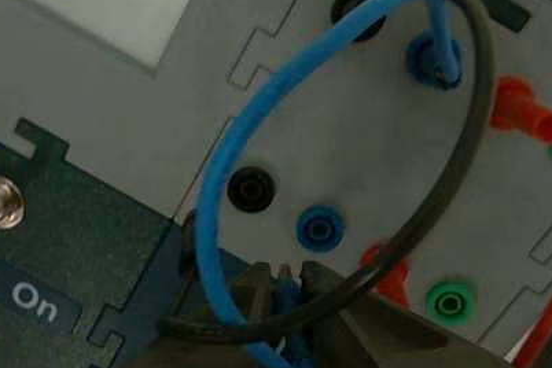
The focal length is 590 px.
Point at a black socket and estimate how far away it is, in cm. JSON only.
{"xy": [250, 190], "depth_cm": 17.0}
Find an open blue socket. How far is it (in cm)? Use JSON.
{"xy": [319, 228], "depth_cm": 17.3}
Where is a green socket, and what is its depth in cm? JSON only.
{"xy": [449, 298], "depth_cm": 17.5}
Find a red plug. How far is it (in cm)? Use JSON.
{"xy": [527, 113], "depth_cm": 13.3}
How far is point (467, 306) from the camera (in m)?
0.175
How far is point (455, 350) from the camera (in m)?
0.088
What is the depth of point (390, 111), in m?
0.160
